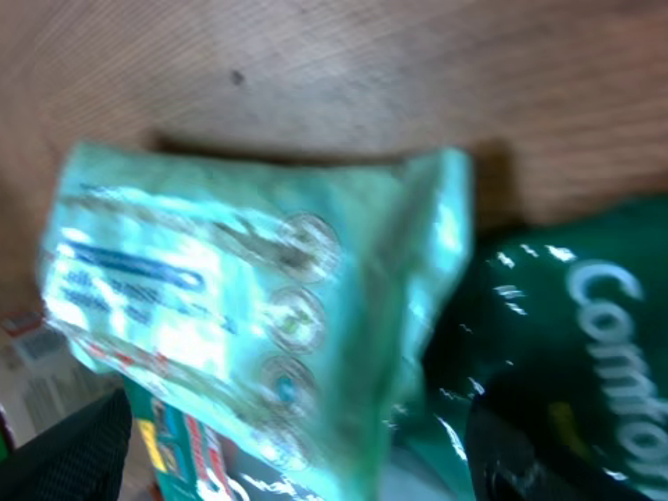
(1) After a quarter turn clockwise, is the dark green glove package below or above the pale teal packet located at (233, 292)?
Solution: Below
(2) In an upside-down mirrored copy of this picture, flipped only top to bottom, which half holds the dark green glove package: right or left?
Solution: Right
